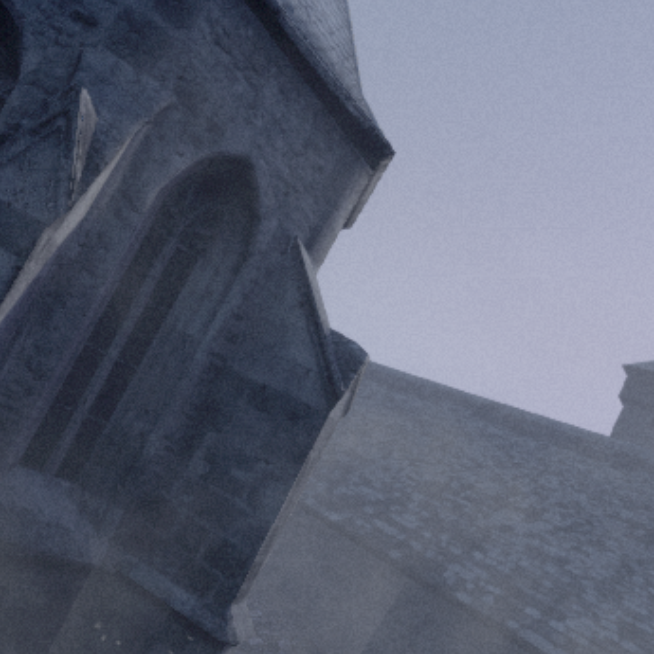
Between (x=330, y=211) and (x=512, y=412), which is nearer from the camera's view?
(x=330, y=211)

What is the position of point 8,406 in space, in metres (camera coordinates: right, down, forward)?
(-2.57, 0.65, 4.63)

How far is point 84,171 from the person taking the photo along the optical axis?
4033mm

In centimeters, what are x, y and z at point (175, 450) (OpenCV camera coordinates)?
(-160, 130, 613)

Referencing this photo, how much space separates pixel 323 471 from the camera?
1888cm

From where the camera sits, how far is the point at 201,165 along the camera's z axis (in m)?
5.77

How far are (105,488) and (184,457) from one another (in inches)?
33.6

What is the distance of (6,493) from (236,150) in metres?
3.75

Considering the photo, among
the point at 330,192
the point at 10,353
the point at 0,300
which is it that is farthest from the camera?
the point at 330,192

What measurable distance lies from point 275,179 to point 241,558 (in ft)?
12.5

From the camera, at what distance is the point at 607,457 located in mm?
19259

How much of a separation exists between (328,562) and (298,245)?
39.1 feet

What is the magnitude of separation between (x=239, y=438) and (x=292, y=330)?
1253mm

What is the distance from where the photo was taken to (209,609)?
5567 millimetres

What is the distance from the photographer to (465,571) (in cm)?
1444

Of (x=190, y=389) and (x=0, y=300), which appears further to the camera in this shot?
(x=190, y=389)

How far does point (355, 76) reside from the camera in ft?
23.9

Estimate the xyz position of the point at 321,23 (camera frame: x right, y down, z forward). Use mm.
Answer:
(-100, -3256, 6830)

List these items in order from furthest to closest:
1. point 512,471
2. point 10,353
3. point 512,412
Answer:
point 512,412 → point 512,471 → point 10,353

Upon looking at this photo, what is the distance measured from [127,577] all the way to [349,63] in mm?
6119

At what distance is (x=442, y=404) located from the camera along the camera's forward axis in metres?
23.4

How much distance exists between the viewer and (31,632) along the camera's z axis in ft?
17.1

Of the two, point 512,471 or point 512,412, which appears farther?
point 512,412
